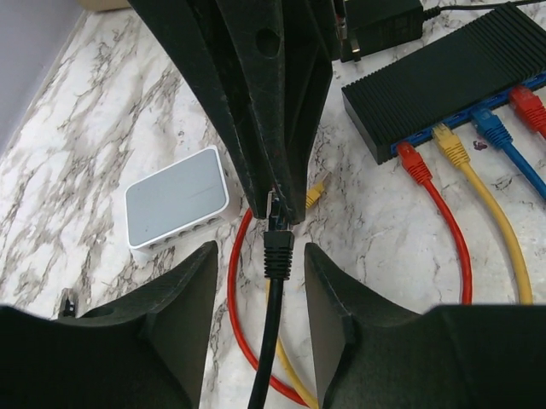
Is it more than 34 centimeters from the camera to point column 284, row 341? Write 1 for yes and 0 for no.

0

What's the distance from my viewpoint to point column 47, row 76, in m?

0.503 meters

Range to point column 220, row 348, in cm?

25.4 centimeters

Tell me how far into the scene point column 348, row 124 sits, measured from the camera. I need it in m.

0.290 meters

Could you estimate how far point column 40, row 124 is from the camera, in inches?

18.0 inches

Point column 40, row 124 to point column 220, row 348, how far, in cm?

41.4 centimeters

